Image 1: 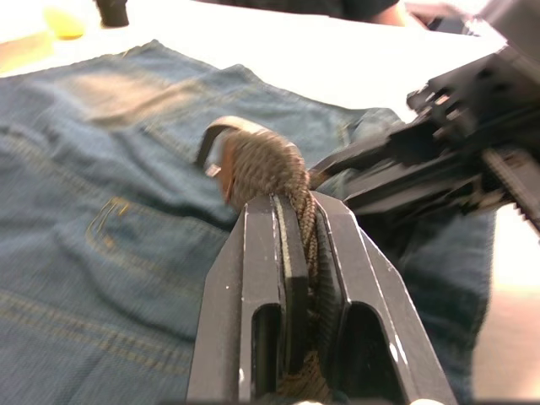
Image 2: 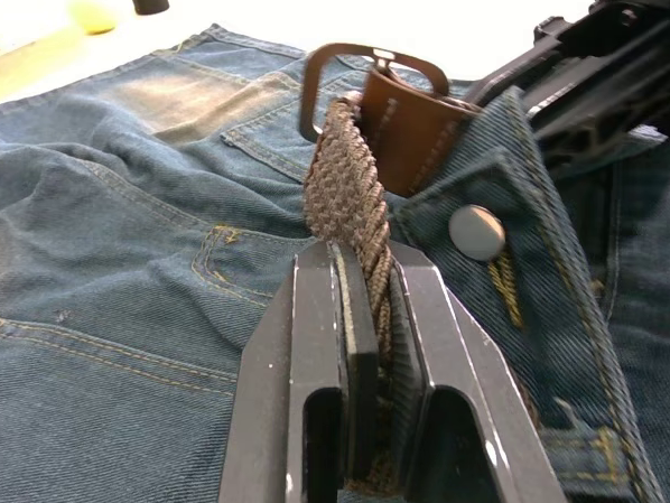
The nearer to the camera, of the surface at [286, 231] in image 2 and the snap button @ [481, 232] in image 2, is the snap button @ [481, 232] in image 2.
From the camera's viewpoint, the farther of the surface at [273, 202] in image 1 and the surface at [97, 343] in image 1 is the surface at [97, 343] in image 1.
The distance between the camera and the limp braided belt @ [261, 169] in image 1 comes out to 97 millimeters.
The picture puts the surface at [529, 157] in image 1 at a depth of 110 millimeters.
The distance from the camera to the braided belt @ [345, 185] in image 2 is 95 millimeters.
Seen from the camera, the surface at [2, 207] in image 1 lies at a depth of 214 millimeters.
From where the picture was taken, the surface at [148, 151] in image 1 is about 267 millimeters away.
